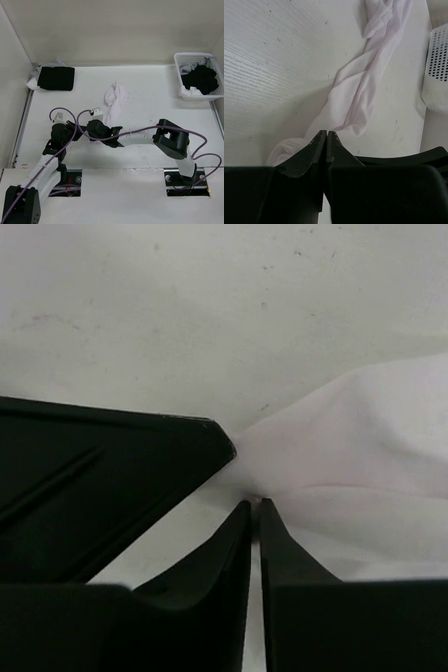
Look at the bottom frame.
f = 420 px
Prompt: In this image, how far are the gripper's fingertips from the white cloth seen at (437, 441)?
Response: 7.2 centimeters.

